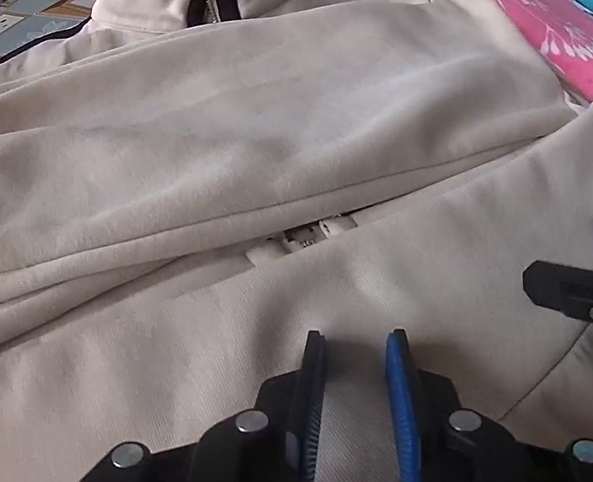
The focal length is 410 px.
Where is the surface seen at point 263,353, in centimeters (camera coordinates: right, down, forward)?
(-1.1, 3.5, 12.4)

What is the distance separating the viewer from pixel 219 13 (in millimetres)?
256

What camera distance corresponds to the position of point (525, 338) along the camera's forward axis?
0.130m

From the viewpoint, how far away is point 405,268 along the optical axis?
145 mm

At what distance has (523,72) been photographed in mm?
230

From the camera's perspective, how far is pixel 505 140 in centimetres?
18.8

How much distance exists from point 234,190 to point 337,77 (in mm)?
113

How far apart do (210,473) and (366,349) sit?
0.074 meters

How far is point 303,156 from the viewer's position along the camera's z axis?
0.161 meters

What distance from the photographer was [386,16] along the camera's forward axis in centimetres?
25.7

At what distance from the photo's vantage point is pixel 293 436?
0.077 m

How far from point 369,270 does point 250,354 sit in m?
0.052

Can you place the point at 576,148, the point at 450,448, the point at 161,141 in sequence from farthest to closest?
the point at 576,148, the point at 161,141, the point at 450,448

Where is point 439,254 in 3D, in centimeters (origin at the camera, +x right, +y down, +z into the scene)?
(5.5, 0.5, 15.0)

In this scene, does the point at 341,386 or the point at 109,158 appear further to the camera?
the point at 109,158

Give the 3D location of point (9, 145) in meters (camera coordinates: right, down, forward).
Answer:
(-0.134, -0.043, 0.148)

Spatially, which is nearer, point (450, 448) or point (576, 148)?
point (450, 448)

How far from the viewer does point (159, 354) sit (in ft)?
0.396

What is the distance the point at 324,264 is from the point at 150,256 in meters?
0.062

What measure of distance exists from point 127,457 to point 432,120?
0.591 ft

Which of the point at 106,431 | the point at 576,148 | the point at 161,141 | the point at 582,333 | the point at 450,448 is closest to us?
the point at 450,448

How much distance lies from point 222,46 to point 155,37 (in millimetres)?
48

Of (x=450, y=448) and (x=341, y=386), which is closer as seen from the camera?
(x=450, y=448)
